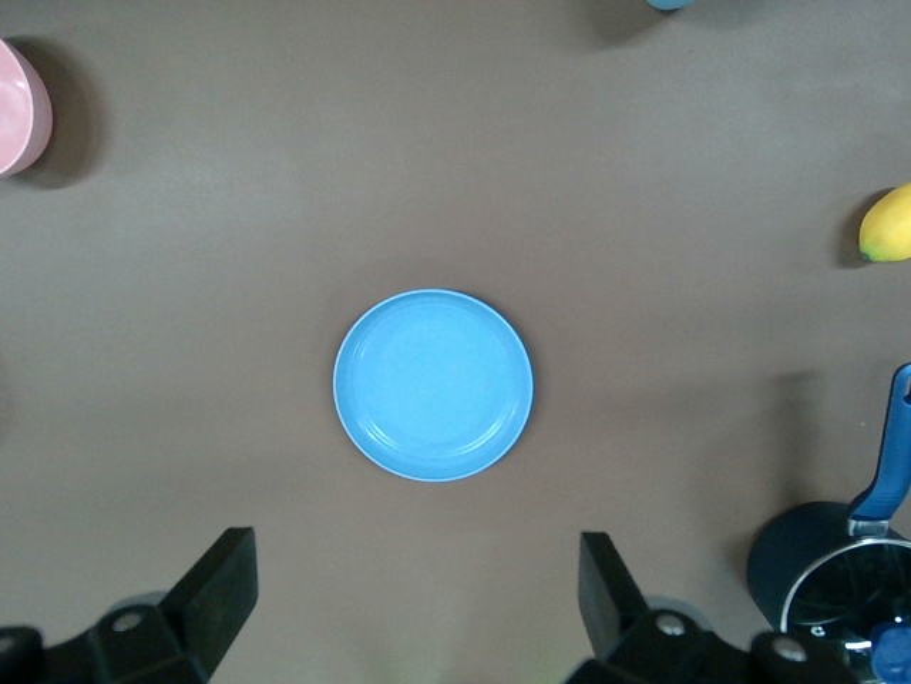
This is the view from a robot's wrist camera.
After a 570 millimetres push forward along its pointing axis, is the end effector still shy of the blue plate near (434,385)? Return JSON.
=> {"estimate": false}
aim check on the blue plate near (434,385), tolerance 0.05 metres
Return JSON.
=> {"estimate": true}
